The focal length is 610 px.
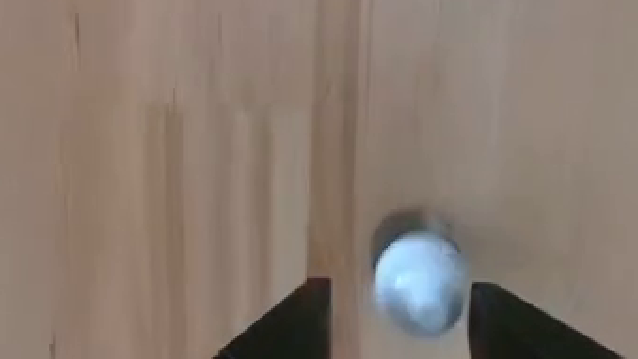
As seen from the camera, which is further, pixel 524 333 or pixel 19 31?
pixel 19 31

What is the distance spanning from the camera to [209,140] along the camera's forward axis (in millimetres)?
150

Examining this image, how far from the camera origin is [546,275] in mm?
148

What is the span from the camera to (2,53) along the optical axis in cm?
15.0

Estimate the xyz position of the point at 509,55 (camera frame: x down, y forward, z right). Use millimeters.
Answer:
(-29, 142, 45)

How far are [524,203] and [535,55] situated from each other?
1.40 inches

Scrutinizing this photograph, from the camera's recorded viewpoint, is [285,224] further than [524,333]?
Yes

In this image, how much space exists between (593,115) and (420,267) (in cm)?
6.3

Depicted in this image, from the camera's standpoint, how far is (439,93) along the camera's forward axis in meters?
0.14

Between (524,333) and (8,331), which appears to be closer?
(524,333)

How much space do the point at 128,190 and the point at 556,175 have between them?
104 millimetres

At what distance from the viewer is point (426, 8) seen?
0.466ft

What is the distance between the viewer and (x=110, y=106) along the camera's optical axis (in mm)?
150

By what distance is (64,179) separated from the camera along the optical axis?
0.15 m

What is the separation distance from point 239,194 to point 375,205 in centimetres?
3.3

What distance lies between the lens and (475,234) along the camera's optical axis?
0.486 ft

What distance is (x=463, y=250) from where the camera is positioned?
14.9cm

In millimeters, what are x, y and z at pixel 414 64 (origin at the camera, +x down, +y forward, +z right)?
(-27, 144, 23)

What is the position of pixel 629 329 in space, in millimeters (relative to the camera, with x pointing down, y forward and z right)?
(38, 148, 79)

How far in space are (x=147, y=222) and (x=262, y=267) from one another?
3.0cm

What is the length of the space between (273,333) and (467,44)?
9.1 centimetres
